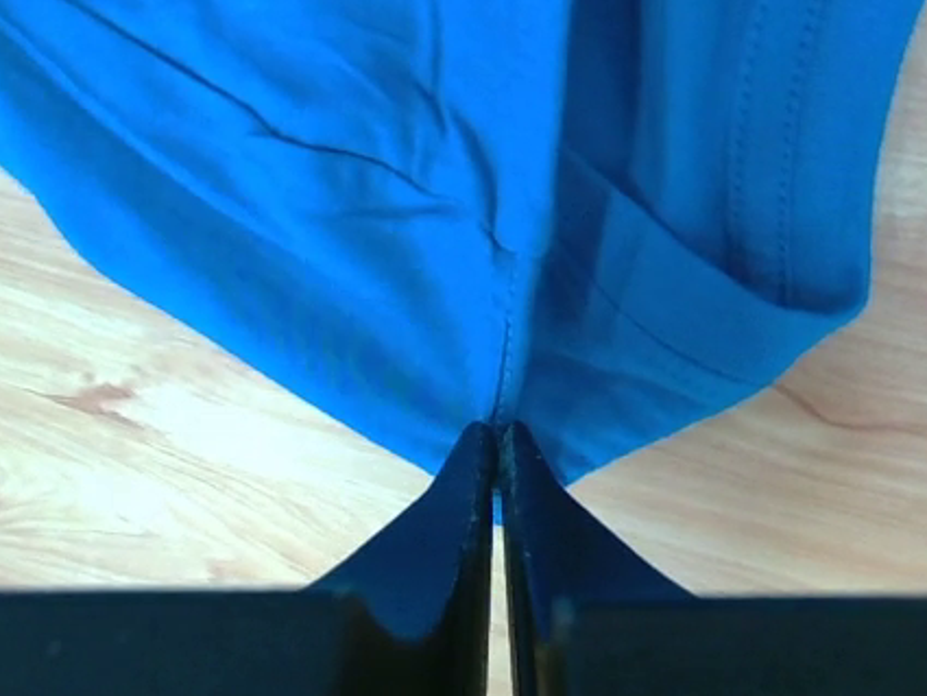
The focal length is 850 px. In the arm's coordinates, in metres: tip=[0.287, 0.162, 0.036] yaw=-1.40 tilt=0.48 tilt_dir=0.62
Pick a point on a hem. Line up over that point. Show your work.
Hem: pixel (509, 385)
Spot straight below the gripper: (508, 424)
Offset right in the image ≈ 0.000 m
Offset up in the image ≈ 0.007 m
Image right, in the arm's axes = (cos(yaw), sin(yaw)) = (cos(-1.40), sin(-1.40)) = (0.170, -0.985)
Image up, in the arm's axes = (-sin(yaw), cos(yaw)) = (0.985, 0.170)
Move = offset right × image right + offset up × image up = 0.000 × (0.170, -0.985) + 0.007 × (0.985, 0.170) = (0.007, 0.001) m
Target = tip + move = (0.287, 0.162) + (0.007, 0.001) = (0.294, 0.163) m
Length of the move = √(0.007² + 0.001²) = 0.007 m
Lined up before moving (within 0.02 m)? 0.007 < 0.02, so yes
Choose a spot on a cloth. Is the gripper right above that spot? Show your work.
Cloth: pixel (363, 97)
Spot straight below the gripper: (508, 424)
Offset right in the image ≈ -0.028 m
Offset up in the image ≈ 0.057 m
Image right, in the arm's axes = (cos(yaw), sin(yaw)) = (cos(-1.40), sin(-1.40)) = (0.170, -0.985)
Image up, in the arm's axes = (-sin(yaw), cos(yaw)) = (0.985, 0.170)
Move = offset right × image right + offset up × image up = -0.028 × (0.170, -0.985) + 0.057 × (0.985, 0.170) = (0.051, 0.037) m
Target = tip + move = (0.287, 0.162) + (0.051, 0.037) = (0.338, 0.199) m
Length of the move = √(0.051² + 0.037²) = 0.063 m
Lined up (within 0.02 m)? 0.063 ≥ 0.02, so no
